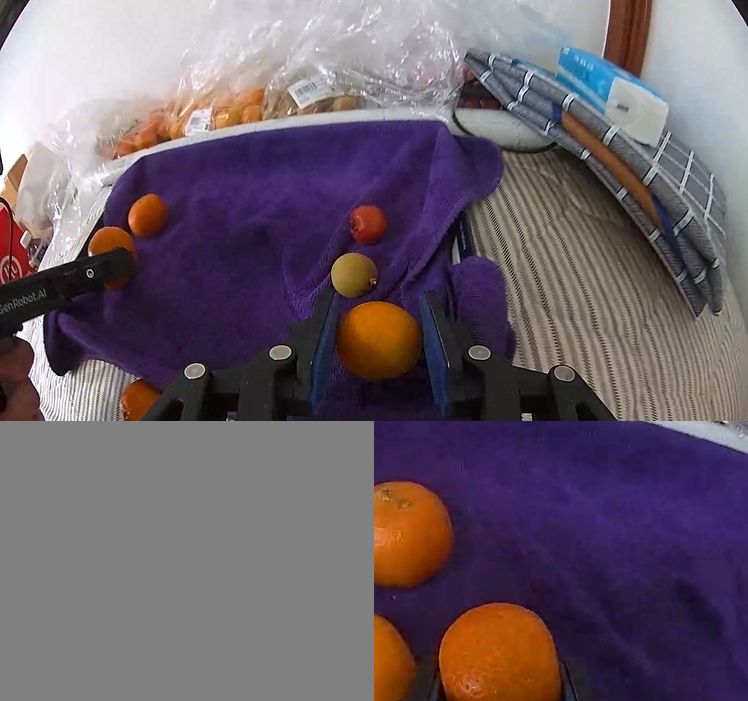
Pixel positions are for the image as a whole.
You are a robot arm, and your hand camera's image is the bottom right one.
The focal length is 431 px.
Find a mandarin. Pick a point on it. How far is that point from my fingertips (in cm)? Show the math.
Where the fingertips would meet: at (499, 671), depth: about 13.1 cm
Mandarin: at (397, 533), depth: about 14.4 cm
Ahead = object depth - fingertip depth = 14.4 - 13.1 = 1.3 cm
Right of the fingertips: about -3.5 cm
Down from the fingertips: about -4.4 cm
Total distance = sqrt(ahead^2 + right^2 + down^2) = sqrt(1.3^2 + (-3.5)^2 + (-4.4)^2) = 5.8 cm
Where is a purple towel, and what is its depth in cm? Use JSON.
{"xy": [578, 495], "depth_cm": 21.4}
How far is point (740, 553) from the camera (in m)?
0.224
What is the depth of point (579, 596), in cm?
17.8
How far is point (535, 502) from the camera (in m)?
0.202
